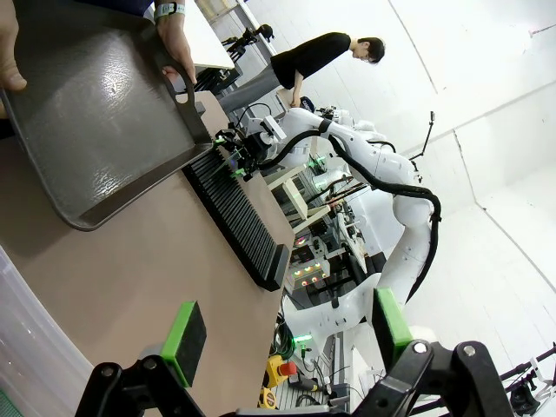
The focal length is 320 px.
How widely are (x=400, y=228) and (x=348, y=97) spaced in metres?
2.18

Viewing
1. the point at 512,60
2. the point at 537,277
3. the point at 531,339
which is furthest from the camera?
the point at 512,60

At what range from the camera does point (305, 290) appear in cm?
334.3

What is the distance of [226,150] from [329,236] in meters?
2.15

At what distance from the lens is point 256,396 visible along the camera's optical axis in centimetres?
53.4

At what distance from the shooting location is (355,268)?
2650mm

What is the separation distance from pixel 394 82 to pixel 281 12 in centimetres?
176.6

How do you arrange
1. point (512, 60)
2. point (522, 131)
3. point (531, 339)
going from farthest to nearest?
point (522, 131) → point (512, 60) → point (531, 339)

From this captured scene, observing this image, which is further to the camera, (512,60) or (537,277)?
(512,60)

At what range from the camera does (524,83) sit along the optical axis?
11.041 ft

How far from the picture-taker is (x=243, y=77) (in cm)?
367.1

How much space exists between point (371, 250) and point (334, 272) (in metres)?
0.68

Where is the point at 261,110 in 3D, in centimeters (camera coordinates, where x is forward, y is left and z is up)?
(387.6, 21.2, 130.8)

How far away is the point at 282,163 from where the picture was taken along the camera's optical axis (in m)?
0.96

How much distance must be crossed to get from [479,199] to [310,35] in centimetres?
355.5

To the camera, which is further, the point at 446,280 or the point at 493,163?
the point at 493,163

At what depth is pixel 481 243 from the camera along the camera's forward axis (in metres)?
3.56

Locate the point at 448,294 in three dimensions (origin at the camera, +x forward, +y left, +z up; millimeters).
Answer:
(3239, -2006, -948)

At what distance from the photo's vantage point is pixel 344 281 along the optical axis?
3.43 m

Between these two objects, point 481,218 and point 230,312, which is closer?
point 230,312

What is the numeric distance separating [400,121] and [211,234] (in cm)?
405.2

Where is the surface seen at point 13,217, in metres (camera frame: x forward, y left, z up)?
(0.266, 0.299, -0.005)

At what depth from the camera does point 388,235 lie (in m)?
2.59
